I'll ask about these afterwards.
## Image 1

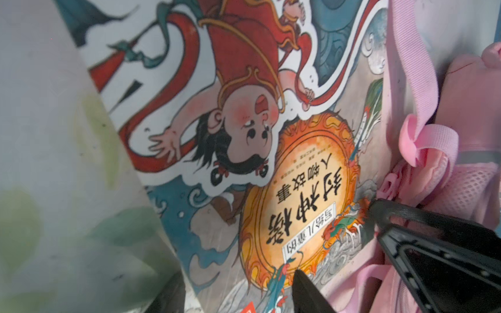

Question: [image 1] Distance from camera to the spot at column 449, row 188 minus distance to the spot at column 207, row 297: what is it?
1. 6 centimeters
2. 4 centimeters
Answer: 1. 6 centimeters

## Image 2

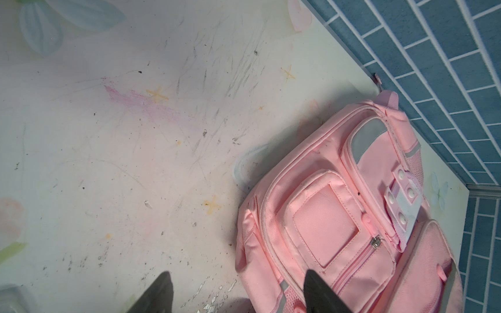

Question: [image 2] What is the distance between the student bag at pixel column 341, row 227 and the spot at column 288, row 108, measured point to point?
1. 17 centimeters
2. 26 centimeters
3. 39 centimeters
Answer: 1. 17 centimeters

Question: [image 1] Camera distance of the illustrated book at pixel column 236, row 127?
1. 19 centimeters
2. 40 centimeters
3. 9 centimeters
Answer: 3. 9 centimeters

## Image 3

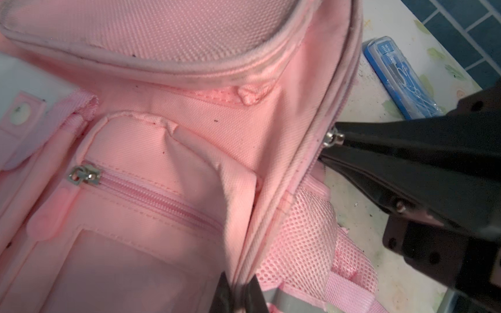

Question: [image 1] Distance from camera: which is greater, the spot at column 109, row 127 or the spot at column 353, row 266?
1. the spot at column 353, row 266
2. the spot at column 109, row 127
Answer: 1. the spot at column 353, row 266

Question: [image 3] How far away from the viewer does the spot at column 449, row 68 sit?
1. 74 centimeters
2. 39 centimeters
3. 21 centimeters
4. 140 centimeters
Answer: 2. 39 centimeters

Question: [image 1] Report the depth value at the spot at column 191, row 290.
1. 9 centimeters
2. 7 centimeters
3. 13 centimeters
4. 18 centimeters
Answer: 1. 9 centimeters

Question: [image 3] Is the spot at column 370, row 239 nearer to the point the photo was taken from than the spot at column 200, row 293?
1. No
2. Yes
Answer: 1. No

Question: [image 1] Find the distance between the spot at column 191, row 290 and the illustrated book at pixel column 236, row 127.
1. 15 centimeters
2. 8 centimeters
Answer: 2. 8 centimeters

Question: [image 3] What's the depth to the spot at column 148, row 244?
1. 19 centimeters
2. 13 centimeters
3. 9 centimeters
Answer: 3. 9 centimeters

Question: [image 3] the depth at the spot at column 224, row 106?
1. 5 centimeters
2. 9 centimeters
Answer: 2. 9 centimeters

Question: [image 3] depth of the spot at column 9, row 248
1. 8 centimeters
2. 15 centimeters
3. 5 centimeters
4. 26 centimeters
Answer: 1. 8 centimeters

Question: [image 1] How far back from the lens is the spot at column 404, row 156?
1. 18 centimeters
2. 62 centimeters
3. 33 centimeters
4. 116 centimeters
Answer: 1. 18 centimeters

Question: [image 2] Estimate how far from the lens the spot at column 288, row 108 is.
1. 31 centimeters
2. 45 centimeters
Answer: 1. 31 centimeters

